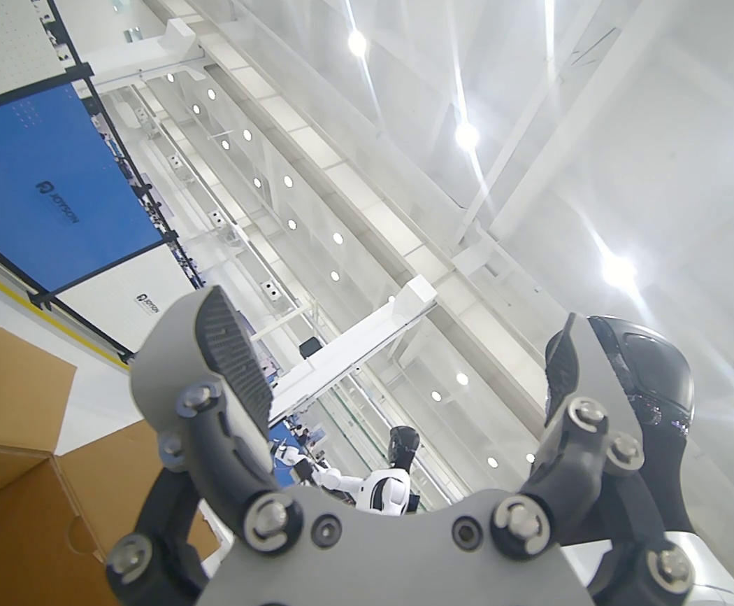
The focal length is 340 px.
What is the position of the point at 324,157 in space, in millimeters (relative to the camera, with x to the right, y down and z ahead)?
(-794, -2726, 6266)

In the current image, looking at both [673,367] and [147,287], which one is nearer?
[673,367]

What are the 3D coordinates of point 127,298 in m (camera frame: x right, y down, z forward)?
(-2.185, -0.041, 3.145)

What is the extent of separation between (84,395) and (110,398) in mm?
439

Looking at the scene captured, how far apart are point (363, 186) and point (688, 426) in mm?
6247

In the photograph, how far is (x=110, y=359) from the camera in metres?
3.44

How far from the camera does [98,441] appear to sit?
48.2 cm

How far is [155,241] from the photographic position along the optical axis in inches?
111.28

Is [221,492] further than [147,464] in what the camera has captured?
No

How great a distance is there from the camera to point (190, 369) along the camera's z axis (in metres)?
0.09

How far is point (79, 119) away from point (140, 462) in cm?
226.5

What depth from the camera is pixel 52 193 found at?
2.08 meters

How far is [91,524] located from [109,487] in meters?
0.04

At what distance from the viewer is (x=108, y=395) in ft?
9.66

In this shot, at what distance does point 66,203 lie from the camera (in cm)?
217.8

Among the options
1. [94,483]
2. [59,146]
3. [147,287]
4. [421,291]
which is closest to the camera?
[94,483]

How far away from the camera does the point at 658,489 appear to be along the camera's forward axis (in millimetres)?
324
